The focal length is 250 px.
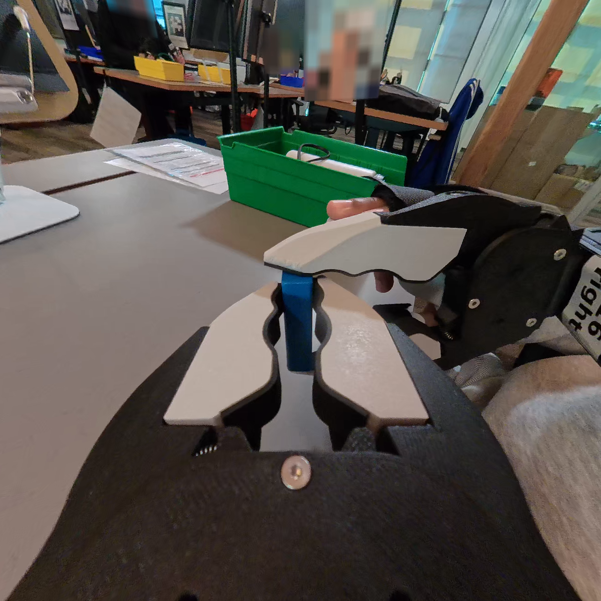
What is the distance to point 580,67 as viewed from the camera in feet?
12.60

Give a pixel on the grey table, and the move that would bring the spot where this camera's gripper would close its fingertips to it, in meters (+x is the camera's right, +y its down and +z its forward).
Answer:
[107,276], offset (-0.219, -0.018, 0.143)

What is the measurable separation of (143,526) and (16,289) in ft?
1.12

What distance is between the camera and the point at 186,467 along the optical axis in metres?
0.05

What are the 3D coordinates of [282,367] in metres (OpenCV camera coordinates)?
(-0.016, 0.061, 0.230)

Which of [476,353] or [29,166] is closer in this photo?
[476,353]

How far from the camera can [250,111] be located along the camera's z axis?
147.80 inches

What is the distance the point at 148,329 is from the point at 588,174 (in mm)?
4917

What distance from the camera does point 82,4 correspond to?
2302 millimetres

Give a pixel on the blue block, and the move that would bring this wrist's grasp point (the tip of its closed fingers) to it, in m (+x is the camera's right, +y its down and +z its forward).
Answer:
(297,328), offset (0.000, 0.024, -0.011)

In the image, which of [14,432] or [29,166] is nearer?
[14,432]

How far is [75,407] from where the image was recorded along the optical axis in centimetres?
18.3

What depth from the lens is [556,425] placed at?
0.17 m

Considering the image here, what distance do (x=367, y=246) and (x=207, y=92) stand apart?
285.5 cm

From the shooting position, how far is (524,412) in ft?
0.64

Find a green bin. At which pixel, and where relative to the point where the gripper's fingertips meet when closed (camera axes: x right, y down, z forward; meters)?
(309, 182), offset (0.014, -0.170, 0.238)

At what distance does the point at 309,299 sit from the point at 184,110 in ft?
10.48

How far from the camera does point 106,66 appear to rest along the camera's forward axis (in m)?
2.15

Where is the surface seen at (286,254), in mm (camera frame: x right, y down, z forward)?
(-7, -21, 117)

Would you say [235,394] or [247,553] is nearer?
[247,553]
